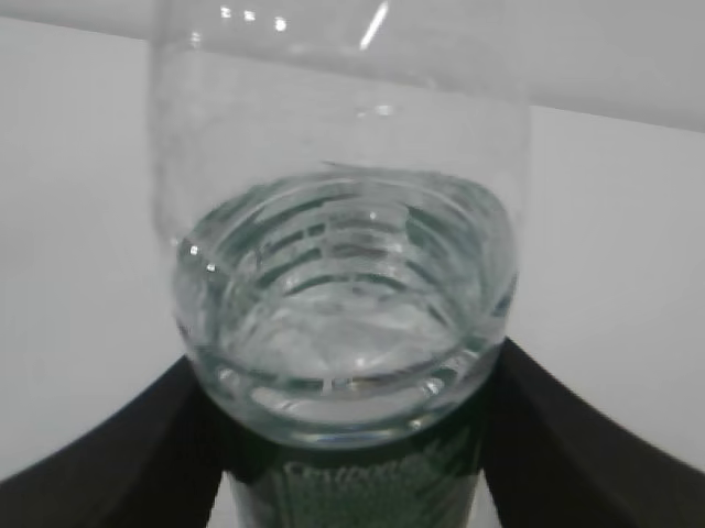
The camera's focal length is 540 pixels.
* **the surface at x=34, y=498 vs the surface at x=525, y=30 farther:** The surface at x=525, y=30.
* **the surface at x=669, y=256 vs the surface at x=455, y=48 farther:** The surface at x=455, y=48.
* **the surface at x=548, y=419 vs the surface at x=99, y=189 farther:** The surface at x=99, y=189.
